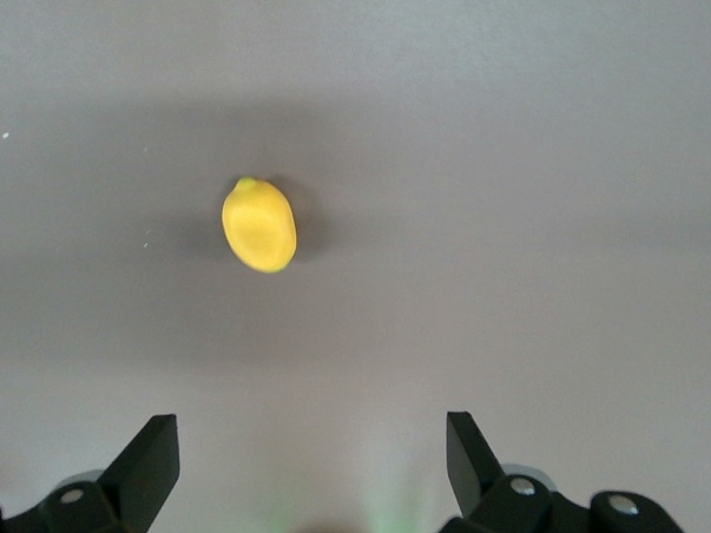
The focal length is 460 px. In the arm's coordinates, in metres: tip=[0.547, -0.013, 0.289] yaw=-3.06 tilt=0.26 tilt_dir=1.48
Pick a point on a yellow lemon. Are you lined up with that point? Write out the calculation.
Yellow lemon: pixel (257, 212)
Going straight down, the gripper lands at: (341, 202)
Error right in the image ≈ -0.072 m
Error up in the image ≈ 0.004 m
Image right, in the arm's axes = (cos(yaw), sin(yaw)) = (cos(-3.06), sin(-3.06)) = (-0.997, -0.082)
Image up, in the arm's axes = (-sin(yaw), cos(yaw)) = (0.082, -0.997)
Move = error right × image right + error up × image up = -0.072 × (-0.997, -0.082) + 0.004 × (0.082, -0.997) = (0.072, 0.002) m
New position = tip + move = (0.547, -0.013) + (0.072, 0.002) = (0.619, -0.011) m
Distance to move = √(0.072² + 0.002²) = 0.072 m
Lined up (within 0.02 m)? 0.072 ≥ 0.02, so no
